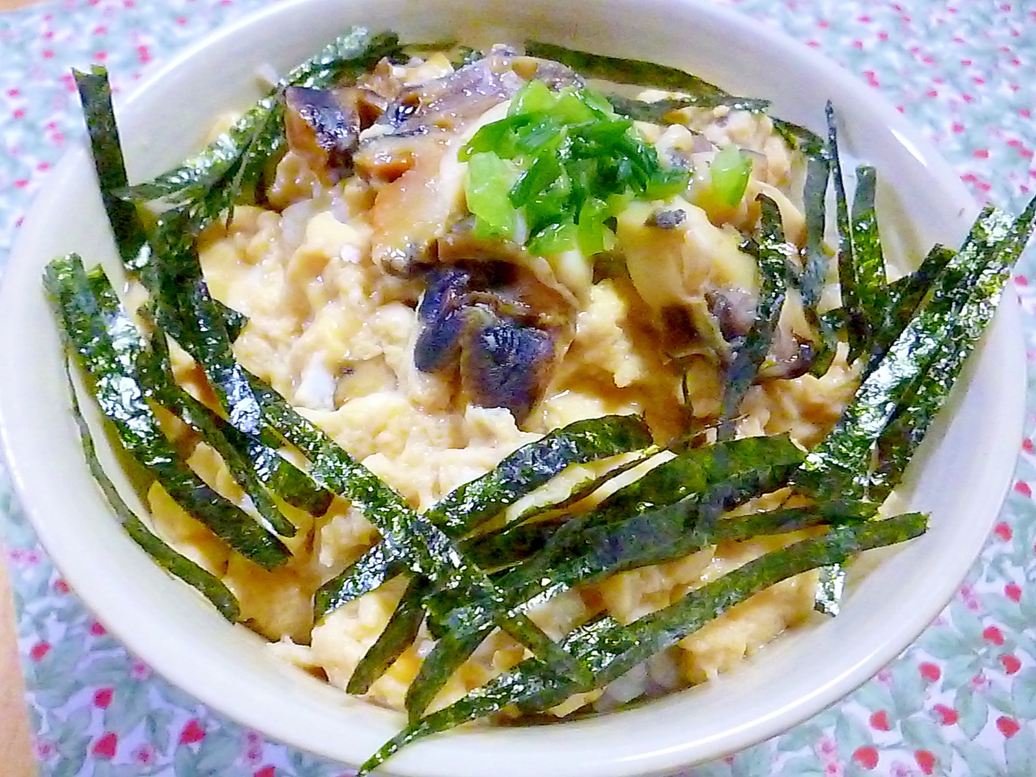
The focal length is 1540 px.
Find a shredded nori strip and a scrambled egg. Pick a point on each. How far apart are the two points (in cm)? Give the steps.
Shredded nori strip: at (609, 543), depth: about 22.6 cm
Scrambled egg: at (448, 446), depth: about 24.3 cm
Gap in the image plane: about 2.8 cm
Depth gap = 24.3 - 22.6 = 1.7 cm
Straight-line distance = sqrt(gap in the image plane^2 + depth gap^2) = sqrt(2.8^2 + 1.7^2) = 3.3 cm
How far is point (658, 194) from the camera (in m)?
0.25
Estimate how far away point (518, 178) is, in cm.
24.4
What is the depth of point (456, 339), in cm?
23.9
